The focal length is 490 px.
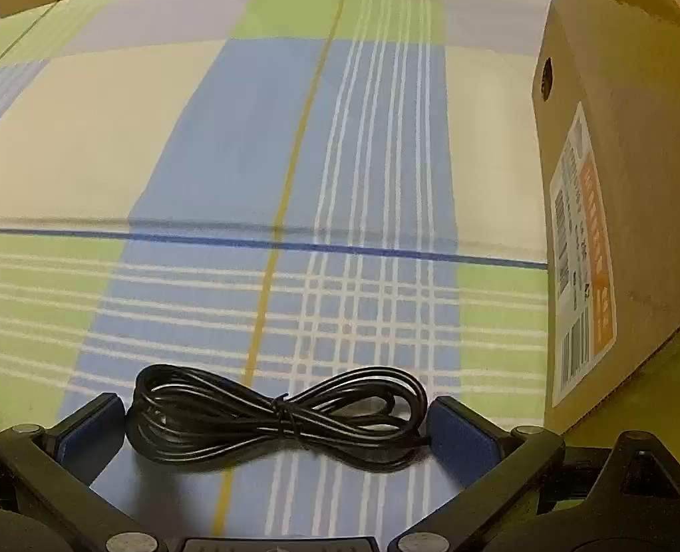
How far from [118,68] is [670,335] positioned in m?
0.334

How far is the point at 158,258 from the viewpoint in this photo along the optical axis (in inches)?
7.92

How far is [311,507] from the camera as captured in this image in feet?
0.474

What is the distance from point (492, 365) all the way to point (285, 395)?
0.075m

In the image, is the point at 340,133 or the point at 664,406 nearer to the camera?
the point at 664,406

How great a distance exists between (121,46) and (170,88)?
8.5 centimetres

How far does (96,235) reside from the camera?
20.9 cm

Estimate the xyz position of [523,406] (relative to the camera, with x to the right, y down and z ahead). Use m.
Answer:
(0.065, 0.045, 0.163)

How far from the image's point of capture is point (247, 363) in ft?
0.571

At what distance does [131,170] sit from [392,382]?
0.170 m

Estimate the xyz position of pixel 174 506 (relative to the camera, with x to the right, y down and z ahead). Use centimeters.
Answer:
(-5.1, 7.4, 14.2)

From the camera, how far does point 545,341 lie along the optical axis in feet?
0.584

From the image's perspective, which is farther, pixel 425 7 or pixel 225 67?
pixel 425 7

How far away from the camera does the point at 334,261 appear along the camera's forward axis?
199mm

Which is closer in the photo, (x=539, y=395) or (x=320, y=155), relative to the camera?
(x=539, y=395)

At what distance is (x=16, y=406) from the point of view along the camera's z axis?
15.9 centimetres

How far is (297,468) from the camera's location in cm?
14.7

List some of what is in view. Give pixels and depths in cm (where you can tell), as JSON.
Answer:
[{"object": "open brown cardboard box", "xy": [678, 195], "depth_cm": 8.9}, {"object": "bundled black cable", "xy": [279, 425]}]
